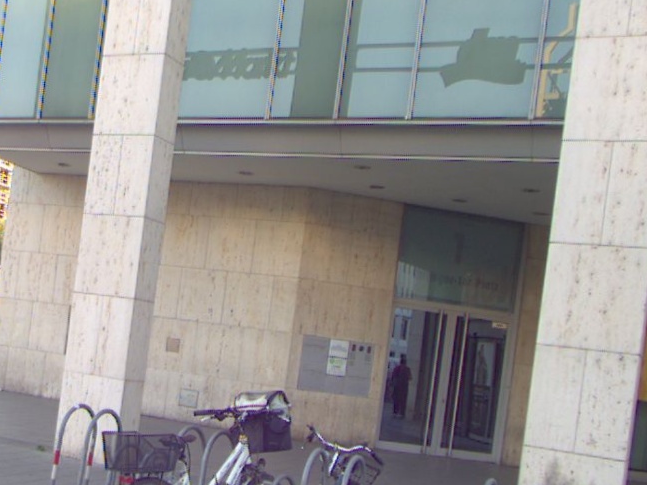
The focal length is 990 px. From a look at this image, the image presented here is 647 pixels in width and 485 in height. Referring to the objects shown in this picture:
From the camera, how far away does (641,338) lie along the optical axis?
31.4ft

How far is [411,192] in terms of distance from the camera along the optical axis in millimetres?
16834

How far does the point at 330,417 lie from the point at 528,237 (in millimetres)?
4725

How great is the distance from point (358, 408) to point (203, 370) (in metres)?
2.72

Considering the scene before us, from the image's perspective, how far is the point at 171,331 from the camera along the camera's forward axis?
17.6 meters

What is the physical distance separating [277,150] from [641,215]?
6.32 metres

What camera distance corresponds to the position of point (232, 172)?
16530 millimetres

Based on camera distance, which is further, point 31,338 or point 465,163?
point 31,338

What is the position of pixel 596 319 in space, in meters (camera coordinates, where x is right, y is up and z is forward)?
(2.37, -0.70, 9.69)

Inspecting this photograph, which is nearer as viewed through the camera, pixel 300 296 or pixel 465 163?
pixel 465 163

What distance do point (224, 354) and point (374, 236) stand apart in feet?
10.5

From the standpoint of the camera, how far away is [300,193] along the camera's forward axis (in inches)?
684

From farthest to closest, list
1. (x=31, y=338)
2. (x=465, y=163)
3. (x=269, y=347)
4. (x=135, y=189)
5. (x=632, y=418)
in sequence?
(x=31, y=338) → (x=269, y=347) → (x=465, y=163) → (x=135, y=189) → (x=632, y=418)

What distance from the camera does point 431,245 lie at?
23.0 m

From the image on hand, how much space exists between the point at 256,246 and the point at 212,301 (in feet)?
4.00

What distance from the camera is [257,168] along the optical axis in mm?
15962

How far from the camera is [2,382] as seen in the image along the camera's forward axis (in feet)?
60.2

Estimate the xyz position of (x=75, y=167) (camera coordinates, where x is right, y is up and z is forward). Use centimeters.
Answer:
(-440, 134, 1741)

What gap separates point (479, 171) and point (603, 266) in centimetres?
504

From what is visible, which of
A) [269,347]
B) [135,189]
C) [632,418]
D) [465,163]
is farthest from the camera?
[269,347]

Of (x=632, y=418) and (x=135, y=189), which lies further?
(x=135, y=189)

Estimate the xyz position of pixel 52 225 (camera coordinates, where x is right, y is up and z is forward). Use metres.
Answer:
(-5.14, 0.38, 18.49)

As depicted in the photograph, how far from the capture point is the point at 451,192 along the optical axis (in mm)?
16415
